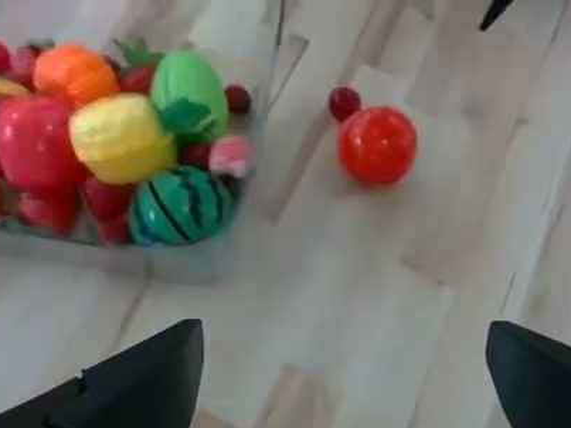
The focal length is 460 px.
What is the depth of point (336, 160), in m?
0.337
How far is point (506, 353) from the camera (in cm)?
9.8
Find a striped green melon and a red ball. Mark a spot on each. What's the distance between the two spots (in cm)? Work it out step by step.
Striped green melon: pixel (183, 204), depth ≈ 25.0 cm
Red ball: pixel (379, 136), depth ≈ 29.8 cm
Offset across the image ≈ 12.5 cm
Depth offset = 29.8 - 25.0 = 4.8 cm
Total distance = sqrt(offset across the image^2 + depth offset^2) = sqrt(12.5^2 + 4.8^2) = 13.4 cm
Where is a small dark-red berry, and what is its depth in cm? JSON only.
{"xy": [237, 94], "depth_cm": 32.5}
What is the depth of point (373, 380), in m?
0.293
